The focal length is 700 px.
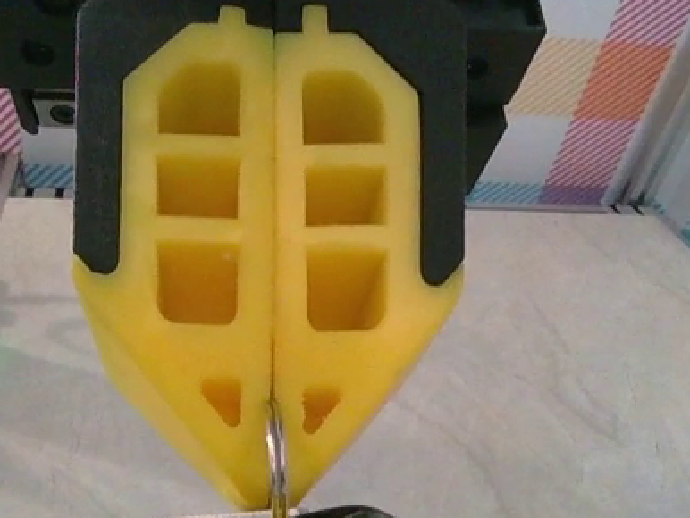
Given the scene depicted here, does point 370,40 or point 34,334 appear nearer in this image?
point 370,40

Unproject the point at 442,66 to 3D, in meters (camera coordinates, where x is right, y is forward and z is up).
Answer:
(0.013, 0.098, 0.025)

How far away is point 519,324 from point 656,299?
0.163 metres

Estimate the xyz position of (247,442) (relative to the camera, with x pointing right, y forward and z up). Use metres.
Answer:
(-0.012, 0.085, -0.023)

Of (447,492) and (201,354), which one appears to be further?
(447,492)

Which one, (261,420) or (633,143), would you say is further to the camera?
(633,143)

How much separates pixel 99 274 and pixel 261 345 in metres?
0.022

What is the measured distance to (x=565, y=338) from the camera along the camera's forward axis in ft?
2.033

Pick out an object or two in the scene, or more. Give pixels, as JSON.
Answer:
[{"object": "thin silver metal ring", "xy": [274, 452]}]

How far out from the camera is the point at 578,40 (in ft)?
2.627

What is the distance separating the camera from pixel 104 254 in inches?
3.35

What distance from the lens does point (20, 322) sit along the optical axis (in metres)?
0.503

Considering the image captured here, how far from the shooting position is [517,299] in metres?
0.656

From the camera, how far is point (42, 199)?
25.54 inches

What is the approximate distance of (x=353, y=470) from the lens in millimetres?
453

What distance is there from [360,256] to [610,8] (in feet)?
2.600

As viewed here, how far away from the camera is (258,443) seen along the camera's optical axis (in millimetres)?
85

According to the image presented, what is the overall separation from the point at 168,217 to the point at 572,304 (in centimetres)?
62.2
